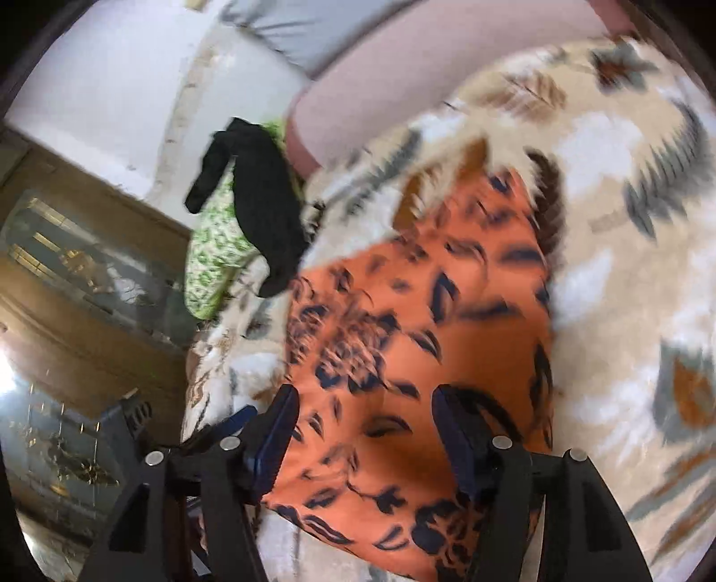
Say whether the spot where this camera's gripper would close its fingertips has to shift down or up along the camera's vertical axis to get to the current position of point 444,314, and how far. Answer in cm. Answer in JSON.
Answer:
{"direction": "up", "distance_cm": 3.6}

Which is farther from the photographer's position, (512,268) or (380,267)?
(380,267)

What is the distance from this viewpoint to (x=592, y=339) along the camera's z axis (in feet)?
0.395

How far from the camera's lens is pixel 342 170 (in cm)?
43.9

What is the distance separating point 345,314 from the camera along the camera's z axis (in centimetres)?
22.2

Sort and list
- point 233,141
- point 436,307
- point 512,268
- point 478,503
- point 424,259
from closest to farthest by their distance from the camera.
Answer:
point 478,503, point 512,268, point 436,307, point 424,259, point 233,141

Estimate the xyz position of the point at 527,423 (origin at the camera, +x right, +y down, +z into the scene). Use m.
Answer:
(0.079, 0.053, 0.107)

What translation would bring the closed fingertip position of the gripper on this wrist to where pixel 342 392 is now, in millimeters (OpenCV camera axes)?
(-15, 19, 56)

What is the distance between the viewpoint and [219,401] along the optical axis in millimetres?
472

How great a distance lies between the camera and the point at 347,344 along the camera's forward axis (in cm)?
20.0

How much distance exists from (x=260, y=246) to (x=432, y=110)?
0.393 m

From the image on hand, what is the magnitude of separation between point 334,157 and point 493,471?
1.763 feet

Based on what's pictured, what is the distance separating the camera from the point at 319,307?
0.822 ft

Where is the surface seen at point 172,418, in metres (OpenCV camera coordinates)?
(-0.841, 0.464, 0.938)

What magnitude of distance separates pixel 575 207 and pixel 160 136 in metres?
1.254

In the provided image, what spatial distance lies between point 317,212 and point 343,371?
1.165 feet

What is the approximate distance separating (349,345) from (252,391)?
262 mm

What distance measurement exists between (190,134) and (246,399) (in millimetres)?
968

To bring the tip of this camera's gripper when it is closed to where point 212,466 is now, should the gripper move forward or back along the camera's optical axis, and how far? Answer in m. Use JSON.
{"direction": "back", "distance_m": 0.069}

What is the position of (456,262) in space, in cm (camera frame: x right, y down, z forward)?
(6.0, -3.3, 16.5)

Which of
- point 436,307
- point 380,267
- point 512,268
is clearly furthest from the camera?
point 380,267

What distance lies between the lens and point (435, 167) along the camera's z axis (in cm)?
28.9

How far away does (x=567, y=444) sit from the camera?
0.108 meters

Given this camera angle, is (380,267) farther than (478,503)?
Yes

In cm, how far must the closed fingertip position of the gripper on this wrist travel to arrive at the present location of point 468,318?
6.8

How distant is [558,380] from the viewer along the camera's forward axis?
129 mm
